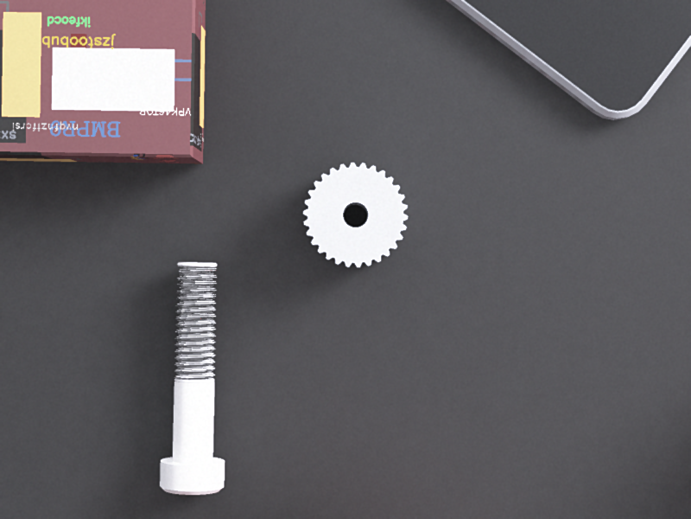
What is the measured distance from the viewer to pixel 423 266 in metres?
0.41

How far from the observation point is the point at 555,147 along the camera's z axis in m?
0.41

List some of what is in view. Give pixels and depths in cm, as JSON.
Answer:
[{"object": "bolt", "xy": [193, 392], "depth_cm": 40.0}]

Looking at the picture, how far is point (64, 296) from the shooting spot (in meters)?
0.41

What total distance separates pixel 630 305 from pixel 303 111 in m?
0.11

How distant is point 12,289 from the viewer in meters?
0.41

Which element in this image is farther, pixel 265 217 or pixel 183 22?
pixel 265 217

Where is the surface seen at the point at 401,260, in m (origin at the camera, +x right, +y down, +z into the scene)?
(0.017, 0.000, 0.415)

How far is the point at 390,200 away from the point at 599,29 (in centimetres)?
8.0

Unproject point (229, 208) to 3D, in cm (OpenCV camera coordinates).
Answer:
(-3.5, -1.5, 41.5)

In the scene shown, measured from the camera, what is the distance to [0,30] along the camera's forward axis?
38.7 cm

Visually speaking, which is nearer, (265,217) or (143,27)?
(143,27)

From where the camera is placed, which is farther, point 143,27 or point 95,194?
point 95,194

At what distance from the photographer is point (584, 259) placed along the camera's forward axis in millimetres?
415

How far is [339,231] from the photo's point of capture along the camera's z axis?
0.39 meters

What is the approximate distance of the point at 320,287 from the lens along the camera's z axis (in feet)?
1.36

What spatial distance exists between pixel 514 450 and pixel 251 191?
11.0cm

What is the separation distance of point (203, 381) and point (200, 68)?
0.298 feet
